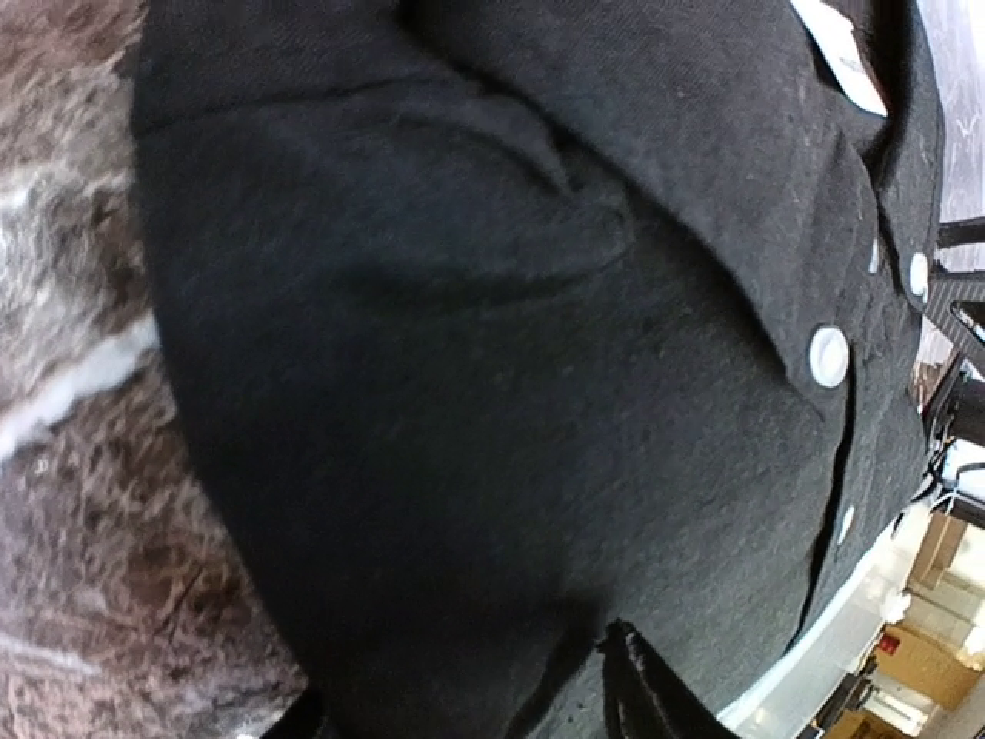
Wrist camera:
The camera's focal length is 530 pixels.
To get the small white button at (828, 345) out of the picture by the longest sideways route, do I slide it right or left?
left
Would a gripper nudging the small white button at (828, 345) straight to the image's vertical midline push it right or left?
left
